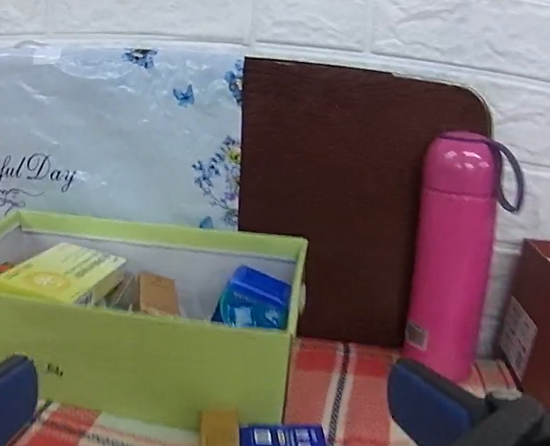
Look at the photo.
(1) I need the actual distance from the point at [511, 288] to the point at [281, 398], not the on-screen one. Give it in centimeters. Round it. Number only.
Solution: 28
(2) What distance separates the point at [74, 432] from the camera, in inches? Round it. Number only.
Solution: 14
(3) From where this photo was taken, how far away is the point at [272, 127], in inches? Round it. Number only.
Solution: 18
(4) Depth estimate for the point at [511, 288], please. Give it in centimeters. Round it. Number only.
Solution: 50
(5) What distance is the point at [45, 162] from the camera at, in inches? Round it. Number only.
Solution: 20
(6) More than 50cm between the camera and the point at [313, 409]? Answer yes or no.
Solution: No.
